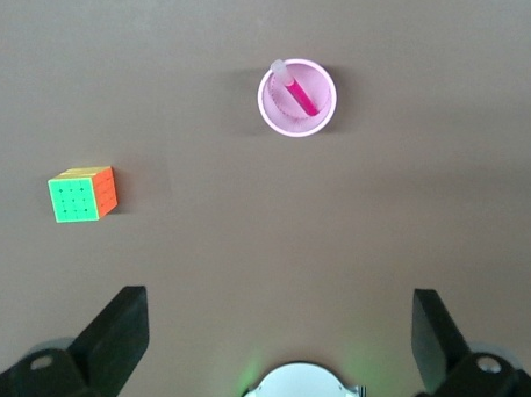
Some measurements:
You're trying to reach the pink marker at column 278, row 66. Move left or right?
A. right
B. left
B

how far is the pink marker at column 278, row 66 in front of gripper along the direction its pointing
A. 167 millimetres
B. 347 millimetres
B

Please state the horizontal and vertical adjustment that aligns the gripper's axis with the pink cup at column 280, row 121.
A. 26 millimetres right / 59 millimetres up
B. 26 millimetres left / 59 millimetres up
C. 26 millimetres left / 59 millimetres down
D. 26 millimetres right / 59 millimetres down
B

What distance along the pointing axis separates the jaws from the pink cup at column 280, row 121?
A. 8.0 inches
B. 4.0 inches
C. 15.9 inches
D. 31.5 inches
C

